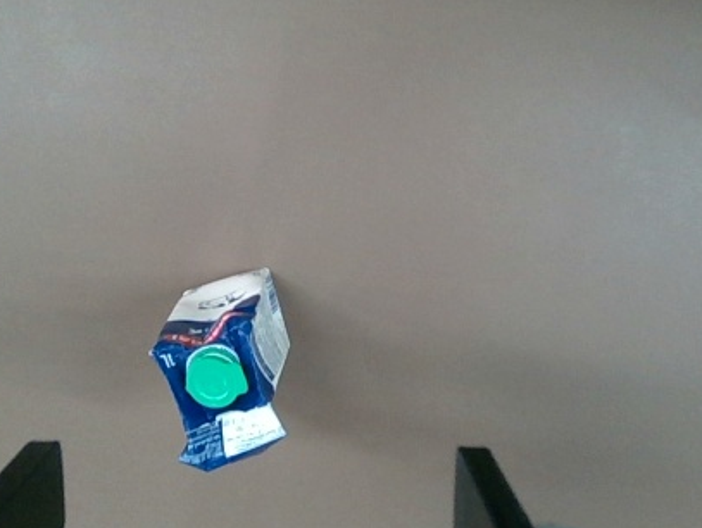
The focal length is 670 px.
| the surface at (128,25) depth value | 52 centimeters |
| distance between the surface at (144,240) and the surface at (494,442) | 34 centimeters |
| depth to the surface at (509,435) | 59 centimeters |
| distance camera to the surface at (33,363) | 55 centimeters |
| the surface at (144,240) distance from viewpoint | 55 centimeters |
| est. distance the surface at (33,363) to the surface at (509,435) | 41 centimeters |
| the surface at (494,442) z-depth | 59 centimeters |
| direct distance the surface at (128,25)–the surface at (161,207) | 15 centimeters |
